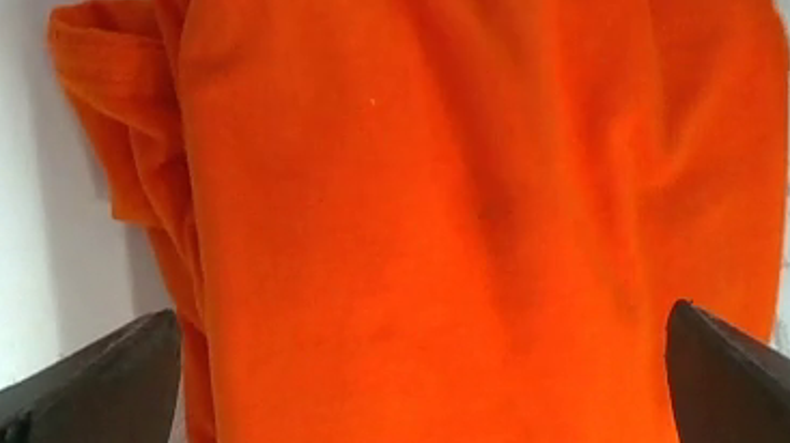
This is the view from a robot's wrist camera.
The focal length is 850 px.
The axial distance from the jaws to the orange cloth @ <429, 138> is 8.5 cm.
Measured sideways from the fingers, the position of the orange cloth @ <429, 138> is 0.2 cm to the right.
